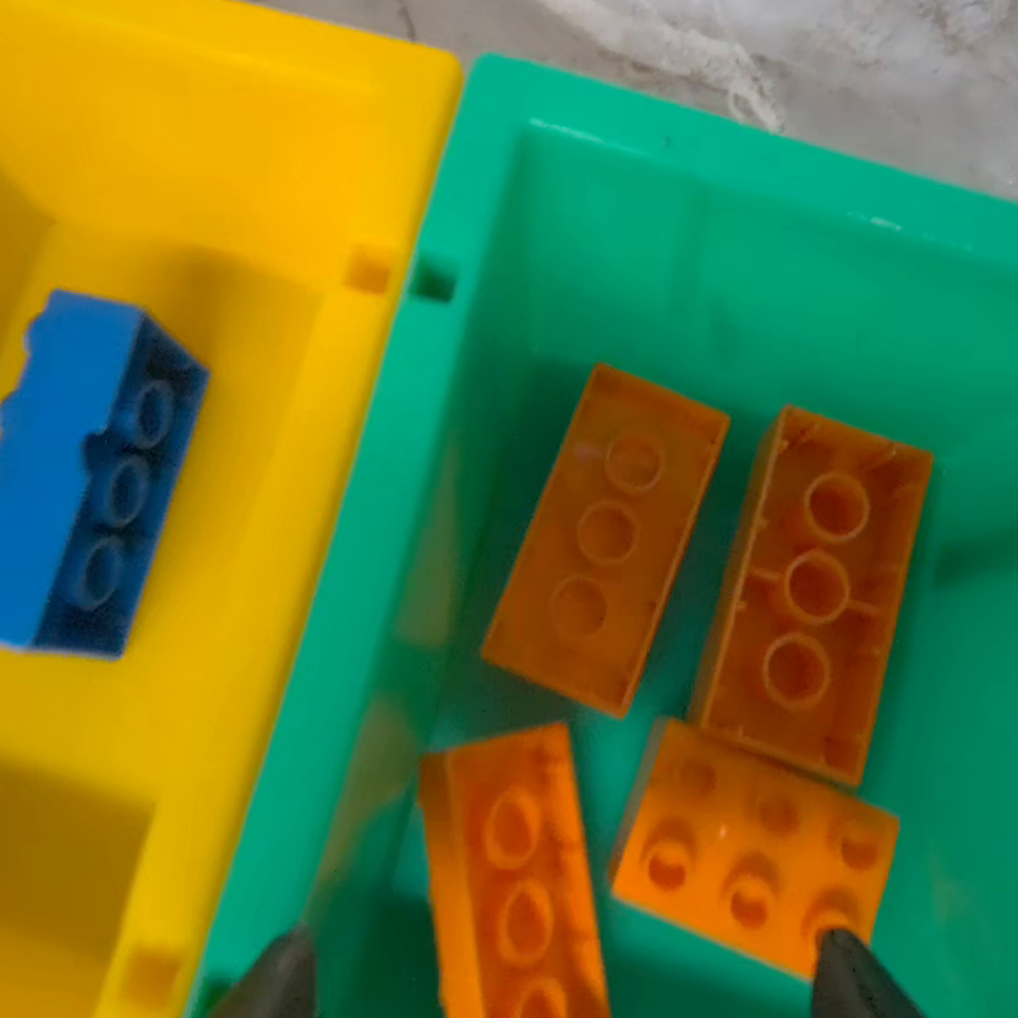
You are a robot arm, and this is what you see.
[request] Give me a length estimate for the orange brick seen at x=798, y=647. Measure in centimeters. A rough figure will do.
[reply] About 6 centimeters, I think.
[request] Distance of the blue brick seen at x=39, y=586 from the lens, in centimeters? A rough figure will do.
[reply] Roughly 15 centimeters from the viewpoint.
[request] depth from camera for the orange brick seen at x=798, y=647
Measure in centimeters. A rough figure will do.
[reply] Approximately 16 centimeters.
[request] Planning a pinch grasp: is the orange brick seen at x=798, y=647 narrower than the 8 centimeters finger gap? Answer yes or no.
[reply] yes
